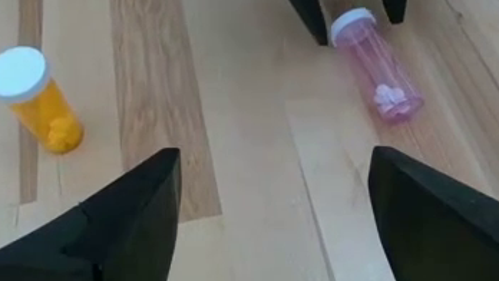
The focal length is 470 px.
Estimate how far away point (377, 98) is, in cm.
25.1
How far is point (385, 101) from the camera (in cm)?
24.8
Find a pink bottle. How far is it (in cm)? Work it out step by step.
Location: (392, 95)
Opposite edges: (343, 14), (406, 120)
Size in the image = sqrt((406 - 343)**2 + (120 - 14)**2) = 123 px
True size ~ 6.7 cm
Distance = focal length * true size / size in the image = 470 * 6.7 / 123 = 25.6 cm
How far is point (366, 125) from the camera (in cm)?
24.7
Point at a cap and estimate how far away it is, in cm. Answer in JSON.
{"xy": [16, 78], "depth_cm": 19.9}
